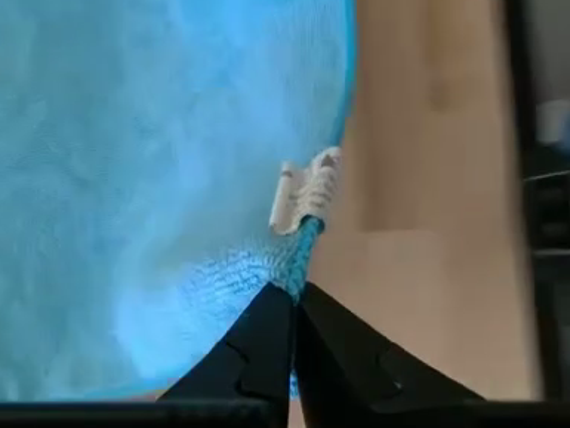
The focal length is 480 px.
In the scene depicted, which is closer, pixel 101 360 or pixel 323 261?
pixel 101 360

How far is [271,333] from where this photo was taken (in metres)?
0.077

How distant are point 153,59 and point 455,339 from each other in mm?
237

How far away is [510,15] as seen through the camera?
30.6 cm

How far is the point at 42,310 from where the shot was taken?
25.4cm

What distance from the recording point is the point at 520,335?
291mm

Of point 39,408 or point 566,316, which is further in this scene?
point 566,316

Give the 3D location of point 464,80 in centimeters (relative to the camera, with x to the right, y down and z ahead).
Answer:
(10.9, -8.1, 30.0)

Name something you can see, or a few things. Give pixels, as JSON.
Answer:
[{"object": "white tag", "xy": [304, 194]}]

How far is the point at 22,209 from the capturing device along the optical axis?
25.8 cm

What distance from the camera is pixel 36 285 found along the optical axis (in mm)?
255

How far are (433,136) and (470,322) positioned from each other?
112 millimetres

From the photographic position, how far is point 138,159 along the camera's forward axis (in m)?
0.260

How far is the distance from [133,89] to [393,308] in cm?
19.5

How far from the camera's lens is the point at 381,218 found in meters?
0.289

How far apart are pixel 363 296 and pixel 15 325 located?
0.197 meters

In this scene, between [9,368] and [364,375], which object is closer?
[364,375]

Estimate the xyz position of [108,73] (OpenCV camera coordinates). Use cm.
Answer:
(-9.9, -7.9, 26.4)
